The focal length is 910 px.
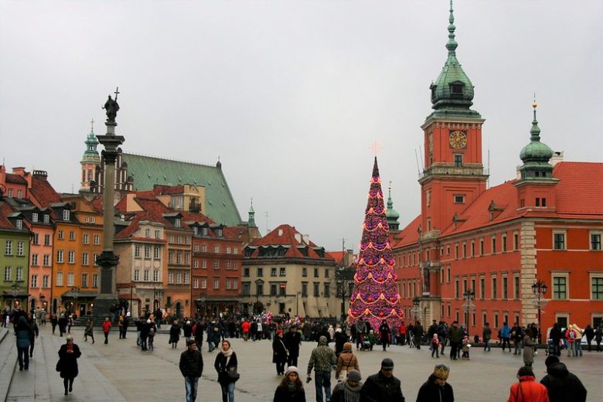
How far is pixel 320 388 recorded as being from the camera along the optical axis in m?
19.0

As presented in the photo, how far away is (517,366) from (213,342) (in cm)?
1415

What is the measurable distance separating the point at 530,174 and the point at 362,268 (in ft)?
49.0

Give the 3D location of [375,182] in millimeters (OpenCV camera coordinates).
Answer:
(5564, -1427, 68688)

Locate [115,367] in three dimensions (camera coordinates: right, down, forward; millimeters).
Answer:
(-5963, 5344, 29234)

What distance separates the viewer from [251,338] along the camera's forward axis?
179 ft

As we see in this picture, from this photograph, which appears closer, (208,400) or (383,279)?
(208,400)

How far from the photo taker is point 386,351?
42.4 meters

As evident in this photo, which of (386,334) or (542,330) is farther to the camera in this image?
(542,330)

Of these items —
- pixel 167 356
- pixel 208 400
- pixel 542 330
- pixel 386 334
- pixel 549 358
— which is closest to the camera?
pixel 549 358

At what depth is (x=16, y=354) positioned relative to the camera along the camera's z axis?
105ft

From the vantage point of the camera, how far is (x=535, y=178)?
6262 cm

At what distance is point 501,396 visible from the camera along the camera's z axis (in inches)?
854

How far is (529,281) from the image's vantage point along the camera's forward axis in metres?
62.2

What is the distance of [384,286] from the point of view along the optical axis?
69125mm

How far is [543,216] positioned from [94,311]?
30.5 m

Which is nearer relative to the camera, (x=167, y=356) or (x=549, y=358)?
(x=549, y=358)

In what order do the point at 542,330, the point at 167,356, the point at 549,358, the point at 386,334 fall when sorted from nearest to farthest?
the point at 549,358
the point at 167,356
the point at 386,334
the point at 542,330

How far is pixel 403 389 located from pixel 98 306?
117 feet

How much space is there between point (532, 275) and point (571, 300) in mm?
3026

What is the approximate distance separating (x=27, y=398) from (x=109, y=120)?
1604 inches

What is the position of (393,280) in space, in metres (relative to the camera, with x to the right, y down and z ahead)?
(6.98, 6.04, 69.44)

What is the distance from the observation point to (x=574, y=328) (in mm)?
36781
